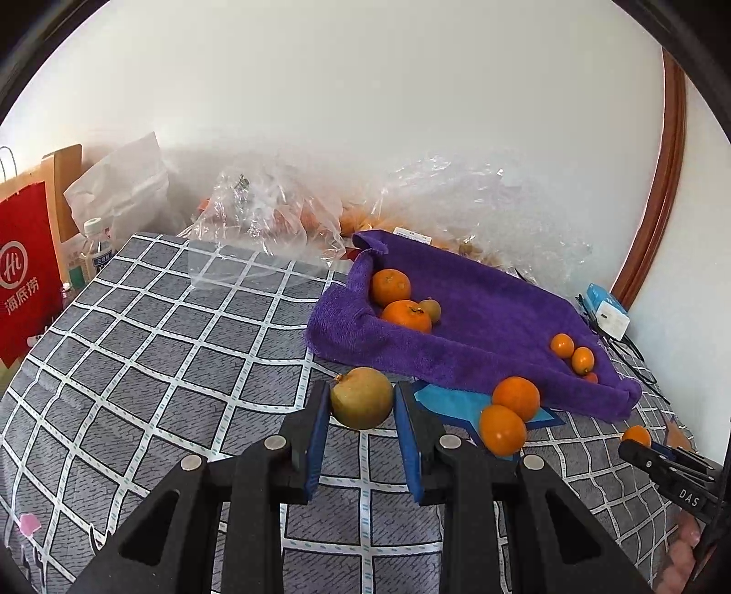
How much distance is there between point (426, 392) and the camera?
200 millimetres

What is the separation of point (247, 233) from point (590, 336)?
45.6cm

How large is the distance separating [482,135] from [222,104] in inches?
18.57

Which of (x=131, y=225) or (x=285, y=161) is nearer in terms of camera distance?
(x=131, y=225)

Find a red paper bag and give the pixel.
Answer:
(25,270)

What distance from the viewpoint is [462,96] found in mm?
347

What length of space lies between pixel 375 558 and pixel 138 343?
0.680ft

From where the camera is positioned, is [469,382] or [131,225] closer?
[469,382]

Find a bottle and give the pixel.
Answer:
(93,251)

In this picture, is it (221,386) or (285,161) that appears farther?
(285,161)

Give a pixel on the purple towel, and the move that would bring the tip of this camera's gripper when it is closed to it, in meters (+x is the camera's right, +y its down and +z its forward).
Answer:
(494,315), offset (0.163, -0.038, 0.188)

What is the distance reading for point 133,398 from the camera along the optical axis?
0.413 ft

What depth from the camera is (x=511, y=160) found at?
0.404m

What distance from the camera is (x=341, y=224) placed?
1.342 ft

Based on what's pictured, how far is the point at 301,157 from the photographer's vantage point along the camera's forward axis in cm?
41.9

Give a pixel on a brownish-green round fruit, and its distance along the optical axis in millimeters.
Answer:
(361,396), 104 millimeters

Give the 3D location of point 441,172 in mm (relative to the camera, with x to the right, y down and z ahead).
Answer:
(124, -223, 380)

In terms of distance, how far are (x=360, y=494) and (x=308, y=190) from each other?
1.152 ft

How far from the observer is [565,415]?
209 millimetres

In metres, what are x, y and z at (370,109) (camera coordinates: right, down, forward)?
(0.016, -0.345, 0.373)

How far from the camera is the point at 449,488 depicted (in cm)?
6.1
